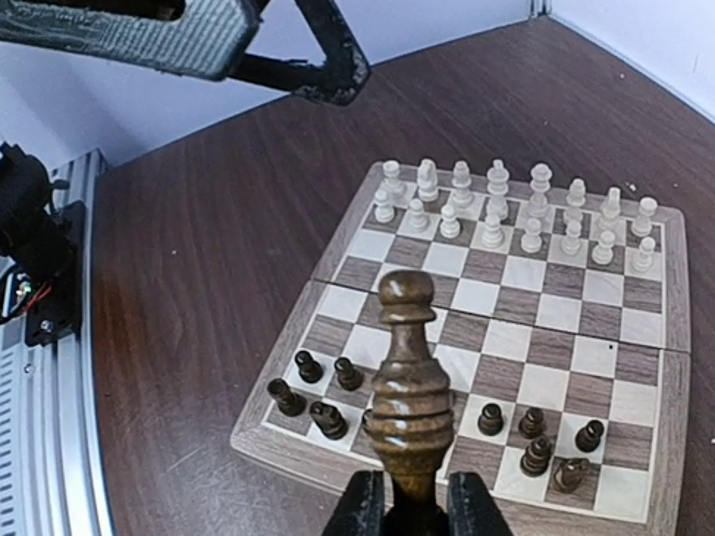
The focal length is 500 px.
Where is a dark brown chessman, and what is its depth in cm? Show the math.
Pixel: (411, 410)
Opposite edges: (370, 417), (452, 417)
Apparent size = 452 - 370 = 82 px
Real size ≈ 1.5 cm
Depth = focal length × real size / apparent size = 500 × 1.5 / 82 = 9.1 cm
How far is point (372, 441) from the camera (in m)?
0.087
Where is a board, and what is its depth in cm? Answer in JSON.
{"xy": [565, 335], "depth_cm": 32.6}
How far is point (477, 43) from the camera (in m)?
0.668
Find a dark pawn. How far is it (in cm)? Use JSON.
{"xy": [291, 403], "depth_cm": 30.0}
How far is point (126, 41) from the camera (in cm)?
8.6
